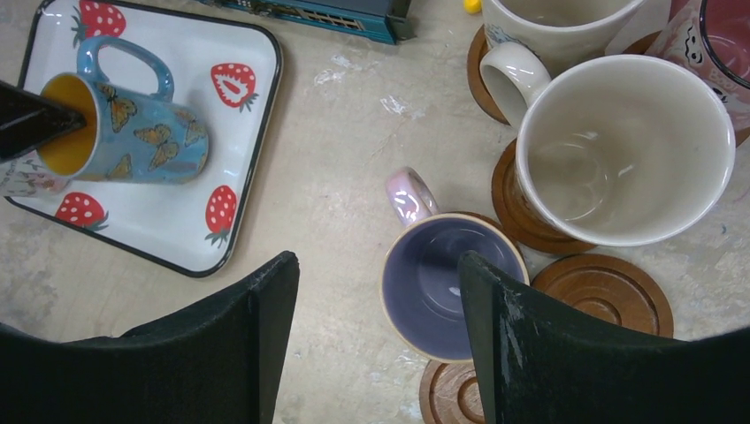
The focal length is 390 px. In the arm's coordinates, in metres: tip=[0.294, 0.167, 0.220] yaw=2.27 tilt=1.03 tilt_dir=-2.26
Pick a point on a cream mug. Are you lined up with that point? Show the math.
Cream mug: pixel (626, 141)
Going straight down, the gripper lands at: (447, 257)
Offset right in the picture ≈ 0.126 m
Offset up in the picture ≈ 0.074 m
Picture right, in the arm's axes = (cos(yaw), sin(yaw)) = (cos(2.27), sin(2.27)) = (-0.644, 0.765)
Picture up, in the arm's axes = (-sin(yaw), cos(yaw)) = (-0.765, -0.644)
Move = offset right × picture right + offset up × picture up = 0.126 × (-0.644, 0.765) + 0.074 × (-0.765, -0.644) = (-0.138, 0.049) m
Target = tip + move = (0.294, 0.167) + (-0.138, 0.049) = (0.156, 0.216) m
Length of the move = √((-0.138)² + 0.049²) = 0.146 m
Lined up (within 0.02 m)? 0.146 ≥ 0.02, so no
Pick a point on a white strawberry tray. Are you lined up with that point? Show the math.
White strawberry tray: pixel (172, 223)
Going straight down, the gripper lands at: (447, 257)
Offset right in the picture ≈ -0.297 m
Offset up in the picture ≈ 0.038 m
Picture right, in the arm's axes = (cos(yaw), sin(yaw)) = (cos(2.27), sin(2.27)) = (-0.644, 0.765)
Picture up, in the arm's axes = (-sin(yaw), cos(yaw)) = (-0.765, -0.644)
Move = offset right × picture right + offset up × picture up = -0.297 × (-0.644, 0.765) + 0.038 × (-0.765, -0.644) = (0.162, -0.252) m
Target = tip + move = (0.294, 0.167) + (0.162, -0.252) = (0.456, -0.085) m
Length of the move = √(0.162² + (-0.252)²) = 0.300 m
Lined up (within 0.02 m)? 0.300 ≥ 0.02, so no
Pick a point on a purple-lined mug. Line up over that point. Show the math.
Purple-lined mug: pixel (409, 280)
Going straight down, the gripper lands at: (447, 257)
Offset right in the picture ≈ -0.016 m
Offset up in the picture ≈ -0.016 m
Picture right, in the arm's axes = (cos(yaw), sin(yaw)) = (cos(2.27), sin(2.27)) = (-0.644, 0.765)
Picture up, in the arm's axes = (-sin(yaw), cos(yaw)) = (-0.765, -0.644)
Move = offset right × picture right + offset up × picture up = -0.016 × (-0.644, 0.765) + (-0.016) × (-0.765, -0.644) = (0.023, -0.002) m
Target = tip + move = (0.294, 0.167) + (0.023, -0.002) = (0.317, 0.165) m
Length of the move = √(0.023² + (-0.002)²) = 0.023 m
Already lined up (within 0.02 m)? 0.023 ≥ 0.02, so no
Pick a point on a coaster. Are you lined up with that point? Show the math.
Coaster: pixel (594, 282)
Going straight down, the gripper lands at: (447, 257)
Offset right in the picture ≈ 0.117 m
Offset up in the picture ≈ -0.020 m
Picture right, in the arm's axes = (cos(yaw), sin(yaw)) = (cos(2.27), sin(2.27)) = (-0.644, 0.765)
Picture up, in the arm's axes = (-sin(yaw), cos(yaw)) = (-0.765, -0.644)
Move = offset right × picture right + offset up × picture up = 0.117 × (-0.644, 0.765) + (-0.020) × (-0.765, -0.644) = (-0.060, 0.102) m
Target = tip + move = (0.294, 0.167) + (-0.060, 0.102) = (0.234, 0.269) m
Length of the move = √((-0.060)² + 0.102²) = 0.118 m
Lined up (within 0.02 m)? 0.118 ≥ 0.02, so no
